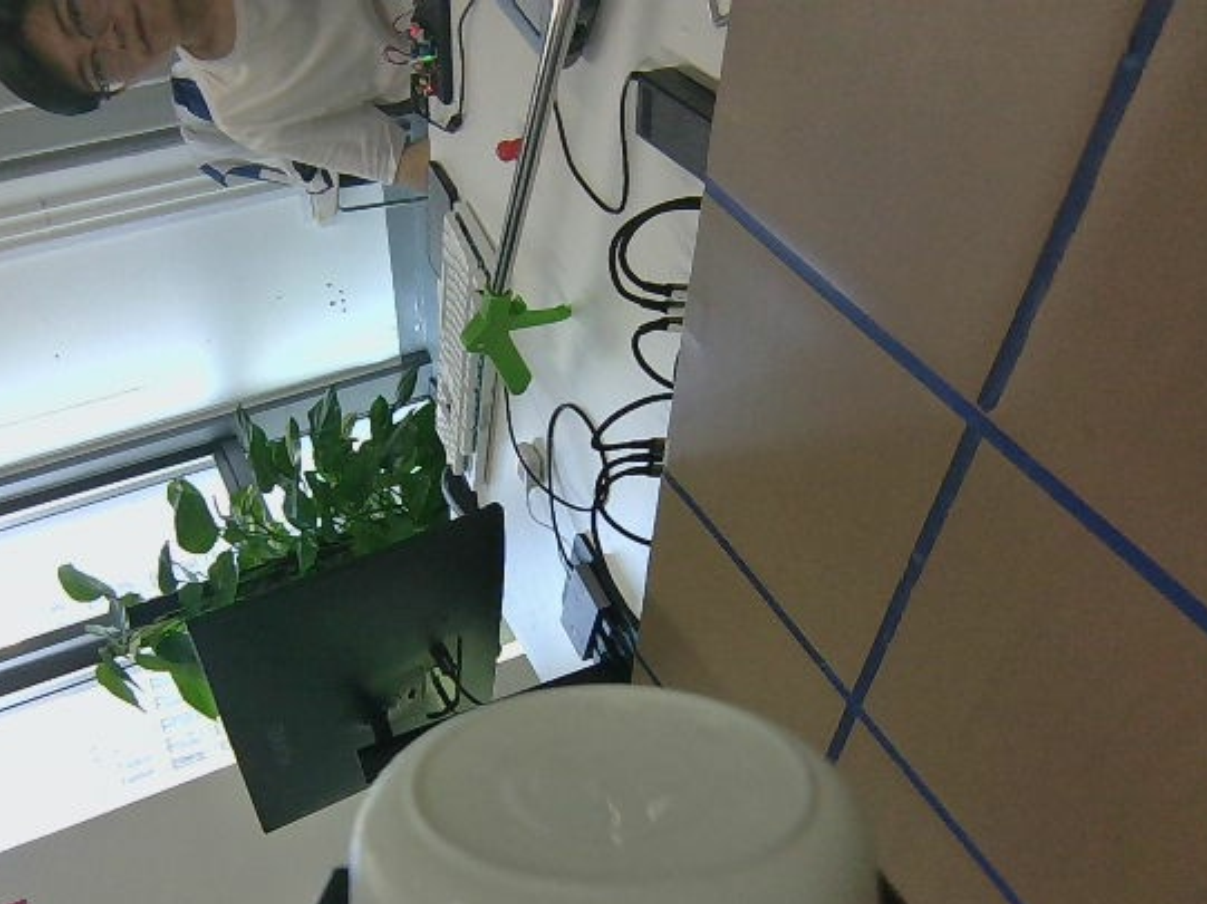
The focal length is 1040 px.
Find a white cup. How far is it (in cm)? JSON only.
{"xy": [610, 876], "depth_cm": 9.6}
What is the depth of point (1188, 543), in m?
0.405
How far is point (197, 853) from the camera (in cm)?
250.4
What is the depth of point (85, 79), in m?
1.277
